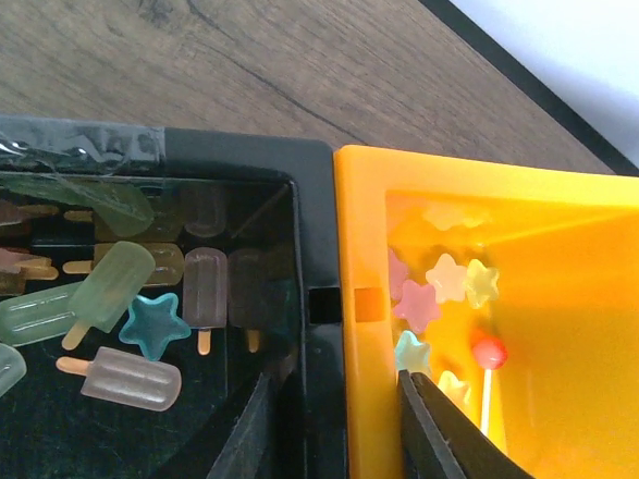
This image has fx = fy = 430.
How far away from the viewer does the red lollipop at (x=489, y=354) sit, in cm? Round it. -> 18 cm
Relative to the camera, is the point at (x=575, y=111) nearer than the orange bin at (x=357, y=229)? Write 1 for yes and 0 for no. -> 0
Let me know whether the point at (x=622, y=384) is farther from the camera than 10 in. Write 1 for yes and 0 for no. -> 0
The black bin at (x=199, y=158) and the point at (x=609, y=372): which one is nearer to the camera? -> the black bin at (x=199, y=158)
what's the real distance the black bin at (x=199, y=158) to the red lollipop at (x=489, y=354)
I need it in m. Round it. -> 0.15 m
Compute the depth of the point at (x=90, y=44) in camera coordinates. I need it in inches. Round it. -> 6 in
